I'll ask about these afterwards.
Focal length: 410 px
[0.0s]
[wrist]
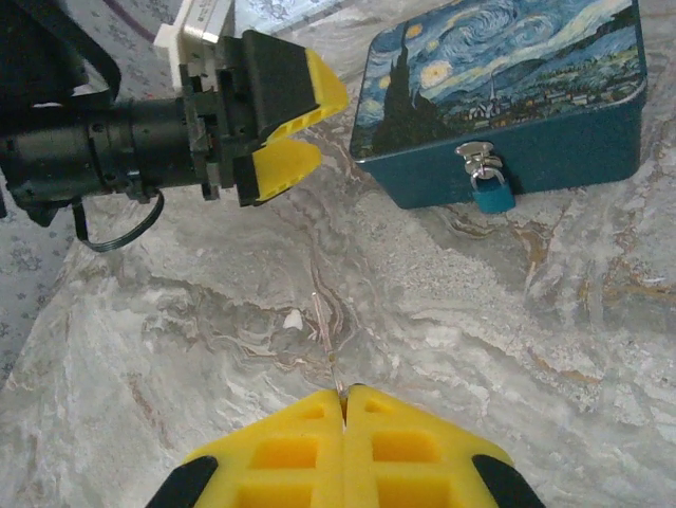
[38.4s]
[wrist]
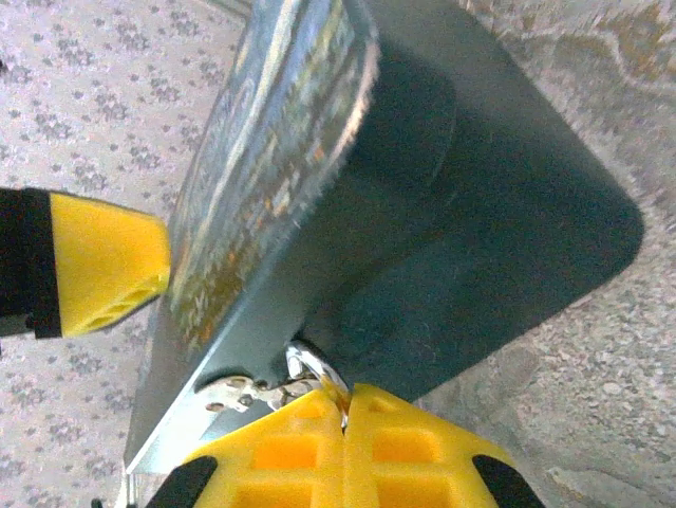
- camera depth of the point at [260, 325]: 85 mm
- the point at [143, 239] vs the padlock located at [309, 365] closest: The padlock located at [309, 365]
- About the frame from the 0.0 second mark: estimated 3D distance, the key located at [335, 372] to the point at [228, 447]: 249 mm
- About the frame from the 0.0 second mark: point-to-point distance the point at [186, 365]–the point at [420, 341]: 245 mm
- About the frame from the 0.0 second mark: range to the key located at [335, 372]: 309 mm
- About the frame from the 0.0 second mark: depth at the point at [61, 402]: 499 mm
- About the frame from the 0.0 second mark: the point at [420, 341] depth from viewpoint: 286 mm
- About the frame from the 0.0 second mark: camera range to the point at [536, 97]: 224 mm
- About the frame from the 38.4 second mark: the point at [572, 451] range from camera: 88 mm
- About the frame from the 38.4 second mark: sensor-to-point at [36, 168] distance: 593 mm
